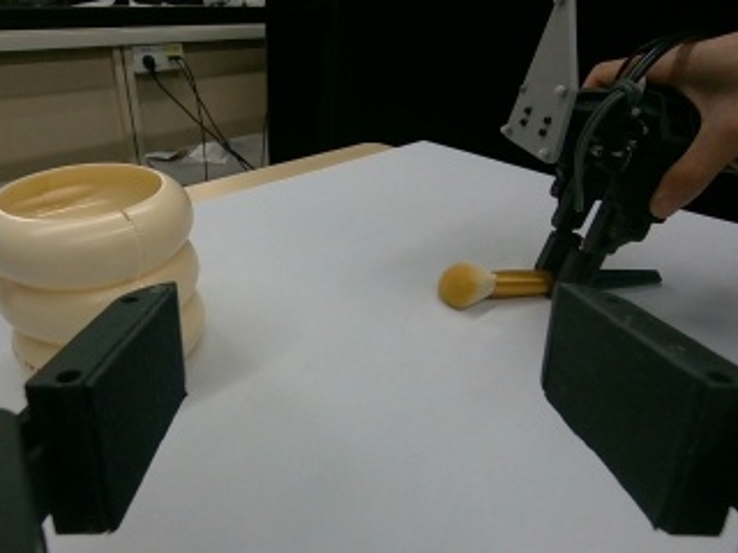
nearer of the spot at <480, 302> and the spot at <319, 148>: the spot at <480, 302>
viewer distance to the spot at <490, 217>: 50cm
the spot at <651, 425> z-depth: 8cm
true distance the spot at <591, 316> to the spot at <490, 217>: 42cm
